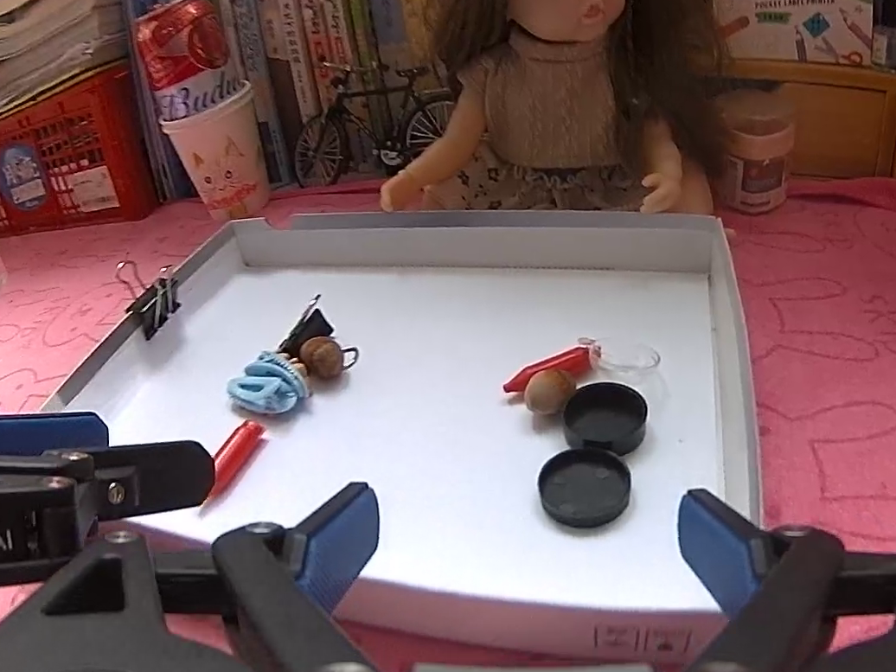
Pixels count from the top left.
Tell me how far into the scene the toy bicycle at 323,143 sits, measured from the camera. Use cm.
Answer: 48.8 centimetres.
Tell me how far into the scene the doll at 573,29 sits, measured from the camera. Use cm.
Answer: 33.1 centimetres.
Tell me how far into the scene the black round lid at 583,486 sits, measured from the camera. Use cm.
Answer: 23.1 centimetres.
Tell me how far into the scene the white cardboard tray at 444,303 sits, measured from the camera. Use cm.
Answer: 33.9 centimetres.
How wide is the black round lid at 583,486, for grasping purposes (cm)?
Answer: 3.3 centimetres.
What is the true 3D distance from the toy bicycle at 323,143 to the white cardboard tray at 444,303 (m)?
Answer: 0.239 metres.
